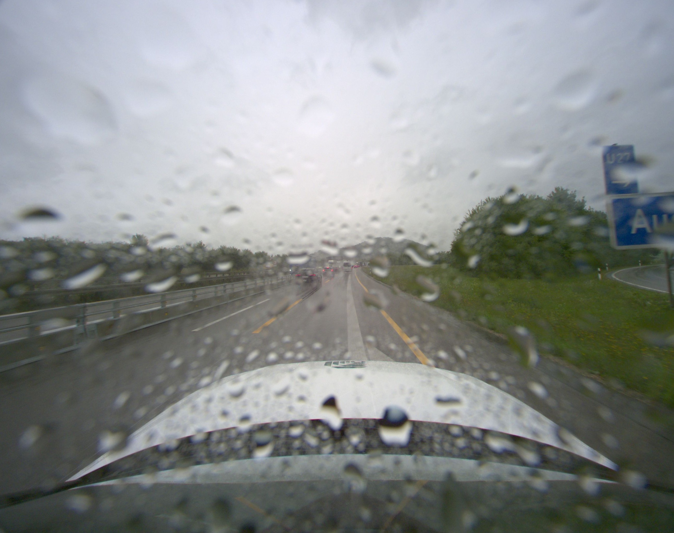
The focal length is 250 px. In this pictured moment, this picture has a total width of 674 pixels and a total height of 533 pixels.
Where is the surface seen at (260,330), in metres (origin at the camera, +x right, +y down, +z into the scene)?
(-1.98, 1.57, 6.15)

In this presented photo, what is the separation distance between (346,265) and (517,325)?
4248 centimetres

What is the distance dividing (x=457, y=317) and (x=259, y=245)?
44.0m

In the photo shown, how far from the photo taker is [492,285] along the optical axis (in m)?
19.8

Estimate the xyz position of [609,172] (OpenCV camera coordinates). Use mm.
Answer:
(4801, -1640, 4515)

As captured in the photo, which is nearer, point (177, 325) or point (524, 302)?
point (177, 325)

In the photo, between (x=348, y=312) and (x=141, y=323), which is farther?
(x=348, y=312)

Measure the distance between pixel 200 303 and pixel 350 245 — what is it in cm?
3977

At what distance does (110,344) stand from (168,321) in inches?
68.5

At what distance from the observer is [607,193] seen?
4.52 metres

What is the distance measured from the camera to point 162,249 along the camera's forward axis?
55.3m

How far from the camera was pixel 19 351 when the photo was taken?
13.3 ft

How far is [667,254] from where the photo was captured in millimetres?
4598

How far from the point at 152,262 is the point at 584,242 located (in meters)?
60.2

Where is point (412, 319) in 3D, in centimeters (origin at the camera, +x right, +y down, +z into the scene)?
(196, 149, 702)

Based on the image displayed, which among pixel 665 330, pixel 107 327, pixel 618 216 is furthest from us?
pixel 665 330

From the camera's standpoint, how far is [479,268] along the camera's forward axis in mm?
27624

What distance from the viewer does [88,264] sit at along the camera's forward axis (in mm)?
36314

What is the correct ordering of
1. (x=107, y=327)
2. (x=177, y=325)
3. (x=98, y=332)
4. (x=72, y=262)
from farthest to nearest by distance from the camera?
(x=72, y=262), (x=177, y=325), (x=107, y=327), (x=98, y=332)

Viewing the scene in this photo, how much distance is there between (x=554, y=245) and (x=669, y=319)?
19.3 ft

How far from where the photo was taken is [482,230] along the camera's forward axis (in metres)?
33.7

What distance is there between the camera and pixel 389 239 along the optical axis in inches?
1852

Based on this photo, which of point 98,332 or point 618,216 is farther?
point 98,332
